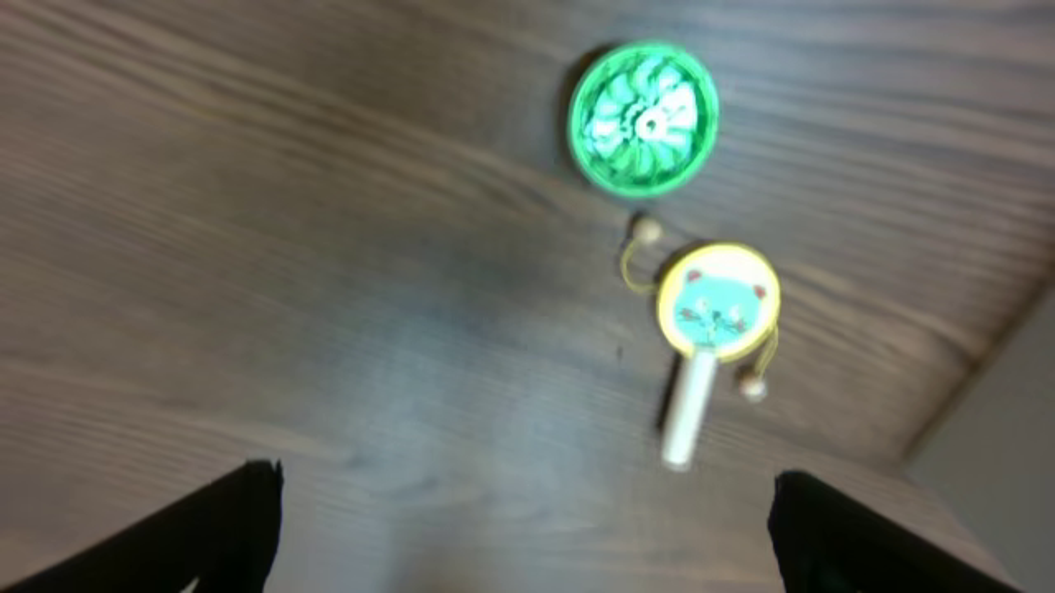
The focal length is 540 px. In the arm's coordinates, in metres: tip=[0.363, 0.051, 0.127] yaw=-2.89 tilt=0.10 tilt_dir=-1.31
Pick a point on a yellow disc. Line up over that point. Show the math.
Yellow disc: at (719, 287)
Spot straight below the gripper: (529, 261)
Offset right in the picture ≈ 0.078 m
Offset up in the picture ≈ -0.007 m
Picture right, in the arm's axes = (cos(yaw), sin(yaw)) = (cos(-2.89), sin(-2.89)) = (-0.969, -0.249)
Picture up, in the arm's axes = (-sin(yaw), cos(yaw)) = (0.249, -0.969)
Move = offset right × picture right + offset up × picture up = 0.078 × (-0.969, -0.249) + (-0.007) × (0.249, -0.969) = (-0.077, -0.013) m
Target = tip + move = (0.363, 0.051) + (-0.077, -0.013) = (0.286, 0.038) m
Distance to move = √((-0.077)² + (-0.013)²) = 0.078 m
Lined up before the move (within 0.02 m)? 0.078 ≥ 0.02, so no
